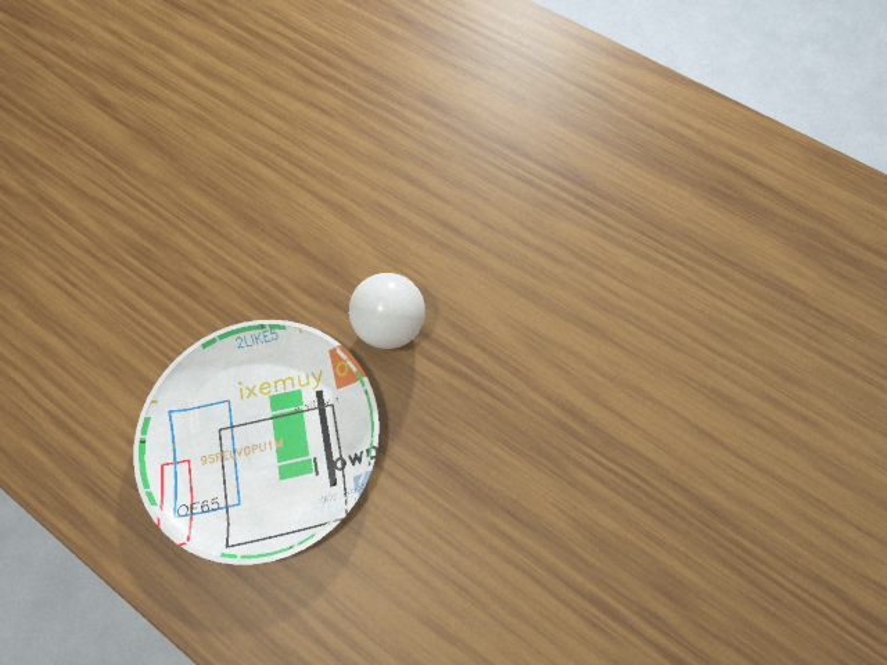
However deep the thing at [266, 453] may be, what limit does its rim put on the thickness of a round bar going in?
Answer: About 6.6 inches.
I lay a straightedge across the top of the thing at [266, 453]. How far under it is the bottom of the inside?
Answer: About 0.6 inches.
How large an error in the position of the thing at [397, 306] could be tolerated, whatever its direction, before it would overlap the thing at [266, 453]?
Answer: About 0.5 inches.
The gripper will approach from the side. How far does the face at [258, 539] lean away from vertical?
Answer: About 61°.
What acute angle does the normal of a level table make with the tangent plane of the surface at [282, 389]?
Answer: About 90°.
